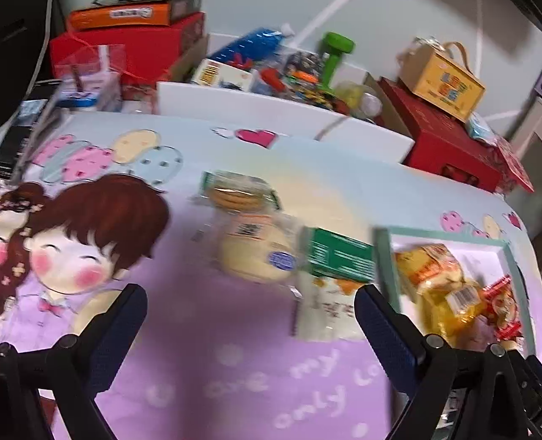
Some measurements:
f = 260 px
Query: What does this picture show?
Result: A gripper with two dark jaws is reaching over a table with a cartoon-print cover, where a few wrapped snacks lie near a bin of packets and a cluttered back edge.
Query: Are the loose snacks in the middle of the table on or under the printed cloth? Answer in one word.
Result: On
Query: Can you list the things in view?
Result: There are several small wrapped snacks, a white bin with more packets, some boxes and a cartoon-print tablecloth, with dark gripper jaws at the bottom.
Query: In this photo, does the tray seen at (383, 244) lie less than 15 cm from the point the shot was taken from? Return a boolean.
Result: false
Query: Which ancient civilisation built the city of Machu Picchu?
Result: The Inca
